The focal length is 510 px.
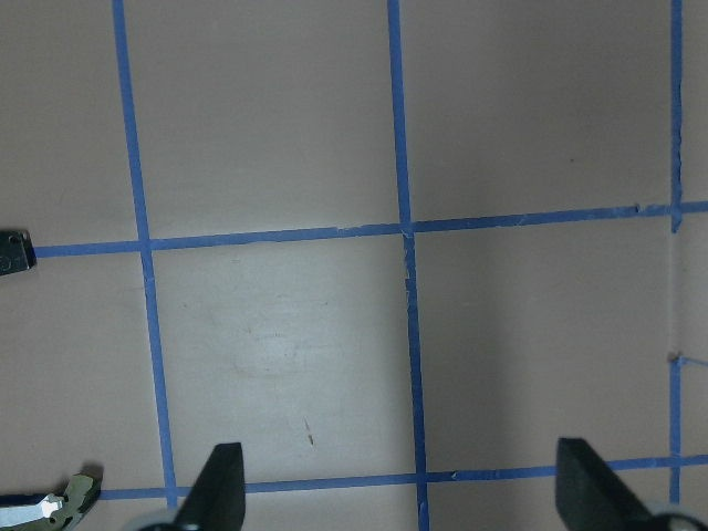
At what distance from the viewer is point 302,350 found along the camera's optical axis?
1.567 feet

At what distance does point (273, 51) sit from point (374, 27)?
0.09 m

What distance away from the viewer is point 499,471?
0.49 m

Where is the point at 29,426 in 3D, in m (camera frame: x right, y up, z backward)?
(-0.313, -0.152, -0.489)

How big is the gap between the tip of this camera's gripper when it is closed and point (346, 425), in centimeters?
33.9

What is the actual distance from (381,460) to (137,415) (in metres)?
0.23

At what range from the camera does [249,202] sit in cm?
46.3

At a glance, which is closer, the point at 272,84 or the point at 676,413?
the point at 272,84

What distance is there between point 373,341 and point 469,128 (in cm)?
21.0

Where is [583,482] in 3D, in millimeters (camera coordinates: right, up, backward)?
(56, -54, -127)

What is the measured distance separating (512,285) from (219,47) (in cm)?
33.6

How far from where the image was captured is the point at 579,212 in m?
0.46

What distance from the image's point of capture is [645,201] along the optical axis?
45.9cm

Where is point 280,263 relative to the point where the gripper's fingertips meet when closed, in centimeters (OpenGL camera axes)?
(-8.2, 6.1, -30.8)

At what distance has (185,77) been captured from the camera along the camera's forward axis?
451mm

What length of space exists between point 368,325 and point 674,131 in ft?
1.05

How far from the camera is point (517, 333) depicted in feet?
1.55

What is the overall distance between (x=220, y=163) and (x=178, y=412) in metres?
0.24

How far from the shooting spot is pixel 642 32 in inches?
17.42

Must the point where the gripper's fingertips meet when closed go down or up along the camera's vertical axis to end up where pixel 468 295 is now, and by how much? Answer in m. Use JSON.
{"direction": "up", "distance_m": 0.031}

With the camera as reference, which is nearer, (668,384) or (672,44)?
(672,44)

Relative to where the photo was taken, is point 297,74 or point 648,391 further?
point 648,391

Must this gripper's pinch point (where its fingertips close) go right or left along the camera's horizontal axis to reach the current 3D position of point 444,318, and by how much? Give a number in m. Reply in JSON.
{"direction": "right", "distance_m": 0.068}

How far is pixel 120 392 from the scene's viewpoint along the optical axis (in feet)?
1.59

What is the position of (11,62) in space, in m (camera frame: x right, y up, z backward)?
(-0.305, 0.181, -0.451)
